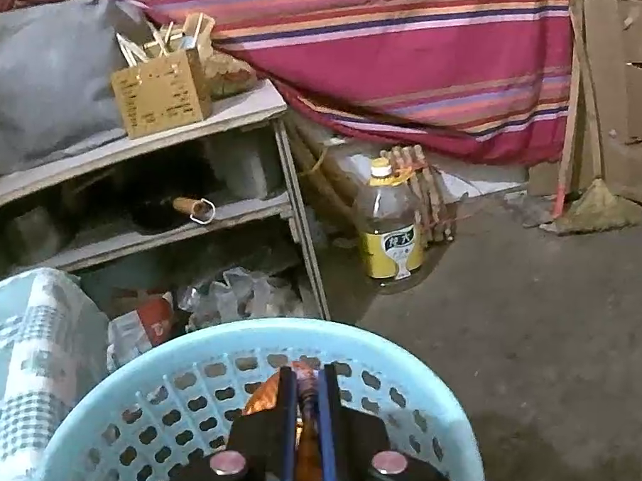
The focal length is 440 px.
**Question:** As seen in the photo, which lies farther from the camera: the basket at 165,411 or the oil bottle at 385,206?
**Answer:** the oil bottle

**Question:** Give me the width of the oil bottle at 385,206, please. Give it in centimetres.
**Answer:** approx. 15 centimeters

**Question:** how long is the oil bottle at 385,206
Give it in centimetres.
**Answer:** approx. 35 centimeters

